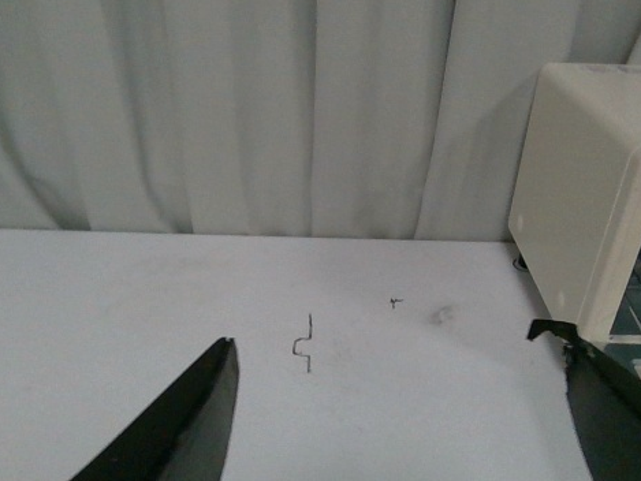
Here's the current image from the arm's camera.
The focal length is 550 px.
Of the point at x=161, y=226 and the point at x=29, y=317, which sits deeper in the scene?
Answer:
point at x=161, y=226
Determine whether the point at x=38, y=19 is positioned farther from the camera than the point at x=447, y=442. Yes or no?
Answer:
Yes.
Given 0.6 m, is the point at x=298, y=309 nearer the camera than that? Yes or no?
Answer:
Yes.
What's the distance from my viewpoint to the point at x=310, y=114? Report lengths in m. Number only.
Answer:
0.514
